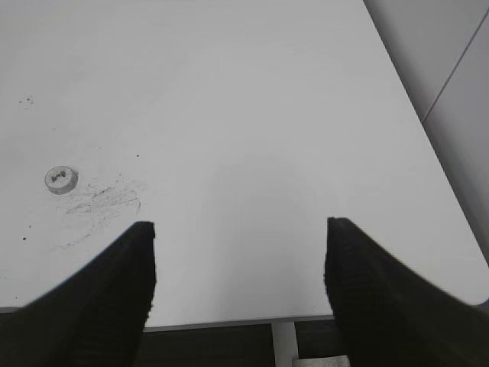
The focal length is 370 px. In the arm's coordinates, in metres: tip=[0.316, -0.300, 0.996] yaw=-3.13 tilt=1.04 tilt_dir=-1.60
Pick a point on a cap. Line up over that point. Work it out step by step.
Cap: pixel (61, 179)
Going straight down, the gripper lands at: (219, 362)
Gap right in the image ≈ -0.170 m
Gap up in the image ≈ 0.174 m
Image right, in the arm's axes = (cos(yaw), sin(yaw)) = (cos(-3.13), sin(-3.13)) = (-1.000, -0.012)
Image up, in the arm's axes = (-sin(yaw), cos(yaw)) = (0.012, -1.000)
Move = gap right × image right + gap up × image up = -0.170 × (-1.000, -0.012) + 0.174 × (0.012, -1.000) = (0.172, -0.172) m
Target = tip + move = (0.316, -0.300) + (0.172, -0.172) = (0.488, -0.472) m
Distance to move = √(0.172² + (-0.172)²) = 0.243 m
Lined up before moving (within 0.02 m)? 0.243 ≥ 0.02, so no
